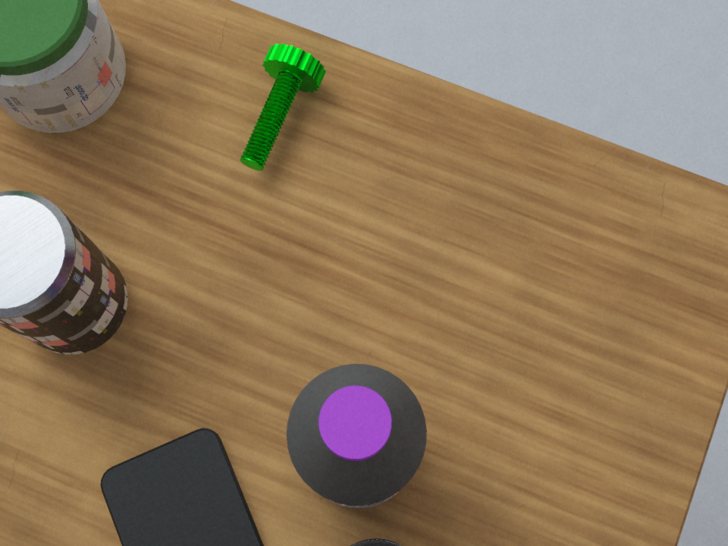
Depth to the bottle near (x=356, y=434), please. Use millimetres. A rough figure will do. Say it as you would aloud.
four hundred thirteen millimetres
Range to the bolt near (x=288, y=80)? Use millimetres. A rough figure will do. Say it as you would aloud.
six hundred twenty-three millimetres
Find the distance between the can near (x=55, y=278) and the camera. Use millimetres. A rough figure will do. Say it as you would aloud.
four hundred ninety-five millimetres
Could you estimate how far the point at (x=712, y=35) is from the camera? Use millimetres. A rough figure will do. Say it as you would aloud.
one thousand four hundred eighty-five millimetres
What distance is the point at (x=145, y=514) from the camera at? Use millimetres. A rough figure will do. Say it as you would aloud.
five hundred seventy-nine millimetres
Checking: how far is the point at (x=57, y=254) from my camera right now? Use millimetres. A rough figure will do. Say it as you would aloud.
four hundred ninety-eight millimetres
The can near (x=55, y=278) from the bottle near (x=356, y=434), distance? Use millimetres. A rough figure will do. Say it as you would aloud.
one hundred eighty-two millimetres
